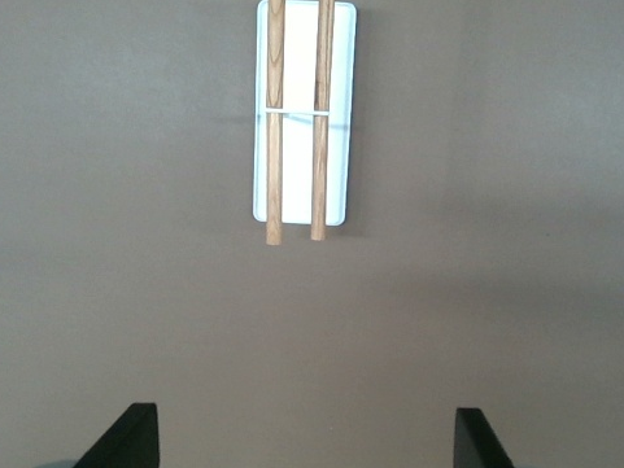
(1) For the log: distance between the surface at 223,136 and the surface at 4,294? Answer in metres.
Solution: About 0.338m, straight-line.
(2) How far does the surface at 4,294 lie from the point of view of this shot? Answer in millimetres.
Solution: About 631mm.
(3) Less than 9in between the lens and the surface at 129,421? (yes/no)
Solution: Yes.
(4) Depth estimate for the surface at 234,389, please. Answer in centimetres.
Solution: Its depth is about 63.4cm.
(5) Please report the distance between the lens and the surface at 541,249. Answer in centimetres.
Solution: It's 57.5cm away.
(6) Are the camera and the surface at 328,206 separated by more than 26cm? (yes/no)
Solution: Yes.
